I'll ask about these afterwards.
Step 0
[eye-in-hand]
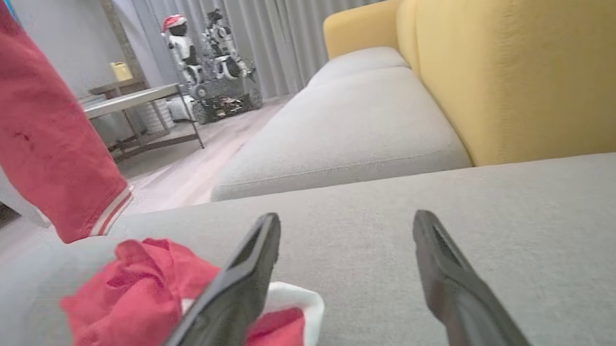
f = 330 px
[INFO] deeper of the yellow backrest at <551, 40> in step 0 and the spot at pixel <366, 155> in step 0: the spot at pixel <366, 155> in step 0
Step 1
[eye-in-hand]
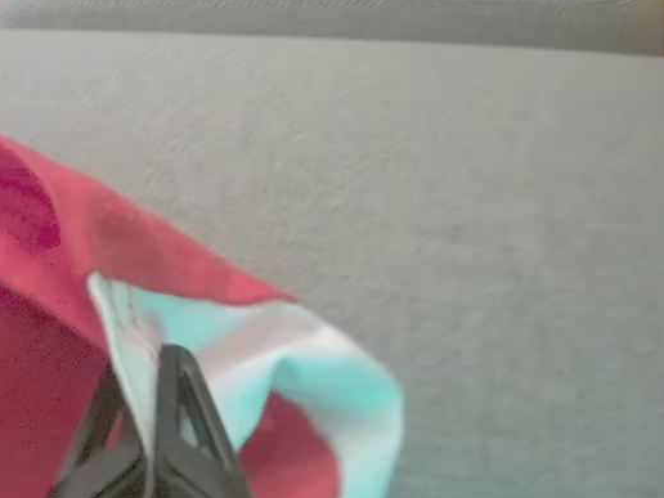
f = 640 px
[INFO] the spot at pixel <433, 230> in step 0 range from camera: 93 mm
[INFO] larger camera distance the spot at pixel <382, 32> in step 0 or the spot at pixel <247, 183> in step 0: the spot at pixel <382, 32> in step 0
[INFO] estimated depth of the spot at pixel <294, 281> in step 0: 298 mm
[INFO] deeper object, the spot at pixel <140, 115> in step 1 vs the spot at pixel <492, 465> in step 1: the spot at pixel <140, 115> in step 1
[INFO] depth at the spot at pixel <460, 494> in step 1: 154 mm
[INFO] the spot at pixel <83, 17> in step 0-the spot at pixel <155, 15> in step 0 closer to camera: the spot at pixel <83, 17> in step 0
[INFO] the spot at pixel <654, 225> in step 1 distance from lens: 233 mm
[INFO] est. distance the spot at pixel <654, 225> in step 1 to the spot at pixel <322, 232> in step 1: 102 mm
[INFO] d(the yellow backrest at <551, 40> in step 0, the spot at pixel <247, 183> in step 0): 584 mm
